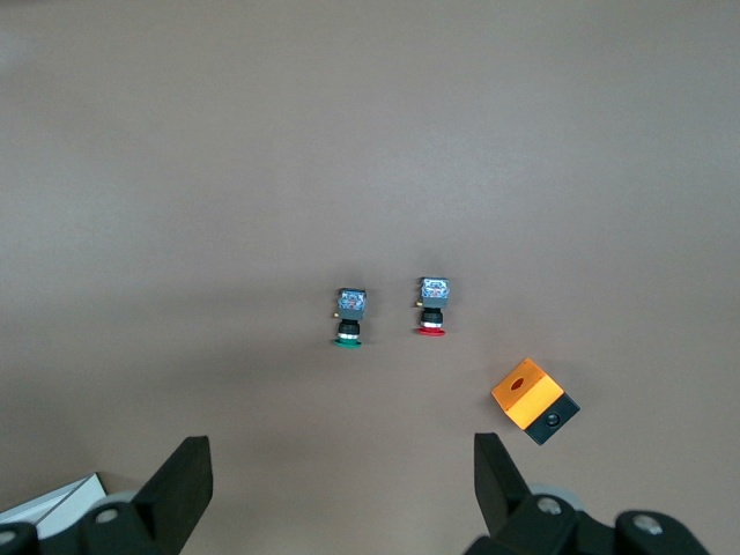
**What's the depth to the point at (649,171)?
1) 593 mm
2) 316 mm**
1)

**Please compute the straight-line distance between the point at (649,171) and the point at (322,326).
1) 3283 mm
2) 488 mm
3) 1739 mm
4) 922 mm**
2)

**How far is the point at (322,326) from me, looking through this camera?
1) 624 mm
2) 1147 mm**
1)

**What's the camera depth reading for the point at (73,128)?
1) 595 mm
2) 938 mm
3) 2335 mm
4) 1480 mm**
1)

**For this image, determine the depth of the point at (345,110).
1) 1010 mm
2) 588 mm**
2)

**Guess how far the point at (411,427) is from the lens.
1) 1270 mm
2) 641 mm**
2)

